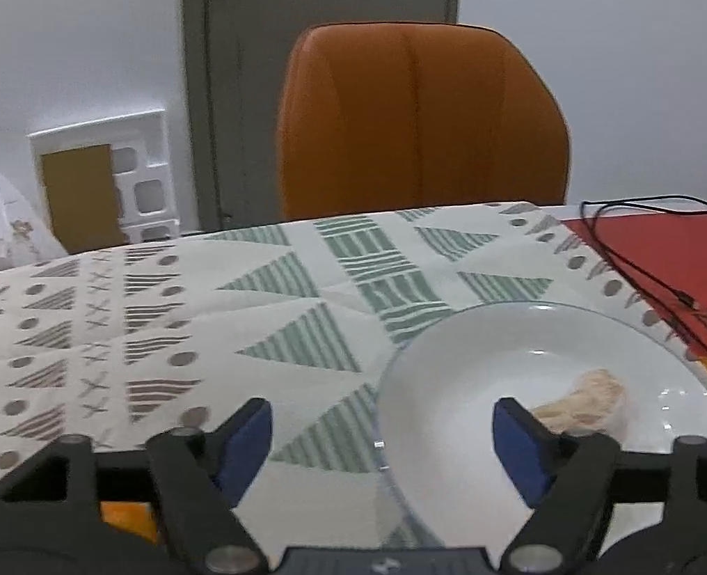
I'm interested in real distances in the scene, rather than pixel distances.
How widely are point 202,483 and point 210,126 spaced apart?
5.378ft

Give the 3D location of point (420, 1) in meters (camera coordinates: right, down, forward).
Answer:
(0.210, -0.943, 1.514)

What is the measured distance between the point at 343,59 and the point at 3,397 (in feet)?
1.915

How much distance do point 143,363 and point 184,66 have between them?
138.1 cm

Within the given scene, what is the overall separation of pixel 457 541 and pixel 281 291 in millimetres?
242

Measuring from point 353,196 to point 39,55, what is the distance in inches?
49.81

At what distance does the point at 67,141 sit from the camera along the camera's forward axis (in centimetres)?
140.5

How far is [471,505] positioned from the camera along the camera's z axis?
0.245 metres

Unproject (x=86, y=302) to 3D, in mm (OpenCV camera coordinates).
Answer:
(-219, 12, 384)

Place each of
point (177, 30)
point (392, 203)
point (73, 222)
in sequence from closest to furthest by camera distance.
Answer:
point (392, 203), point (177, 30), point (73, 222)

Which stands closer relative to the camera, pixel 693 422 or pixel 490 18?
pixel 693 422

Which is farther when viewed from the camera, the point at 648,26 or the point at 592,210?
the point at 648,26

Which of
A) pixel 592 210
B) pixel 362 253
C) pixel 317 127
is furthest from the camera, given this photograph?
pixel 317 127

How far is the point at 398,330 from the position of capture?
1.185 feet

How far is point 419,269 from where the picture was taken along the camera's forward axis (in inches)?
16.67

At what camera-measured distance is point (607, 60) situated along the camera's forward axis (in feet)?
3.229

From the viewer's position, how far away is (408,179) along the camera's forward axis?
0.772 meters

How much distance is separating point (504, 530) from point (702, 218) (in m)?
0.544

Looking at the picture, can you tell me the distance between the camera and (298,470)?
10.46 inches

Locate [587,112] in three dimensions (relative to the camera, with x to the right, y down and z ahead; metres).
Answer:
(0.553, -0.419, 1.093)

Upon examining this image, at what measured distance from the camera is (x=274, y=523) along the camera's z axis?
0.240m

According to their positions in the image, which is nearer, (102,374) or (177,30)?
(102,374)

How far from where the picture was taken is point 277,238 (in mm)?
468
